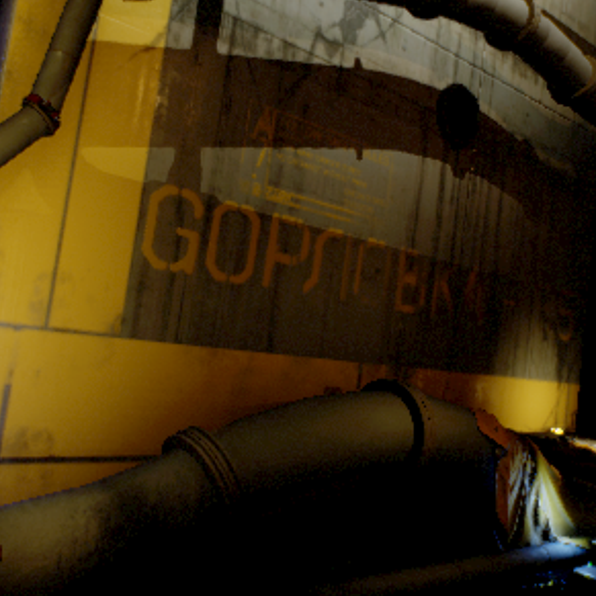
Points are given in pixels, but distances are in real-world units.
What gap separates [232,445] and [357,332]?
2787 mm

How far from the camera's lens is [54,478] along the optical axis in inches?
213

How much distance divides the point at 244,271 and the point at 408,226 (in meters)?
2.51

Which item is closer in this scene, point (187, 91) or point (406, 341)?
point (187, 91)

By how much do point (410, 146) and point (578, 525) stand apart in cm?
497

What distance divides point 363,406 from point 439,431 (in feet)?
3.36

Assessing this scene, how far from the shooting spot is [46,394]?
17.4 feet

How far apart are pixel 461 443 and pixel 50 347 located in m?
4.18

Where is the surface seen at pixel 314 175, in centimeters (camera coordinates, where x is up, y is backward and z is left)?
(135, -704, -16)

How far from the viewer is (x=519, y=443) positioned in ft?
25.7

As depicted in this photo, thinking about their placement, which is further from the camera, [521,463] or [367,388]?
[521,463]

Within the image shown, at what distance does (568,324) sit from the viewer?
10602 millimetres

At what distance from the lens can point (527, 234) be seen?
9750 mm

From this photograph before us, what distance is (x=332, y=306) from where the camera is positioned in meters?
7.32

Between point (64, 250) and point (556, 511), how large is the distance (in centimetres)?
629

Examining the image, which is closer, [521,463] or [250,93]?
[250,93]

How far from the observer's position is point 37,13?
5043 mm

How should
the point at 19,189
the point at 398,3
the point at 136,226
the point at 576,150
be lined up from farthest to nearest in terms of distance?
the point at 576,150 > the point at 398,3 > the point at 136,226 > the point at 19,189

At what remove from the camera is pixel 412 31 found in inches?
312

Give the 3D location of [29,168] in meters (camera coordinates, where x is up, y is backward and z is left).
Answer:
(1.05, -5.09, 2.16)

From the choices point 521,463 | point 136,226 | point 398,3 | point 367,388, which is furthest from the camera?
point 521,463

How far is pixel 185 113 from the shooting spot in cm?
597

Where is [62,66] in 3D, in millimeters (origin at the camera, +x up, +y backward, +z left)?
(1770, -4795, 1800)
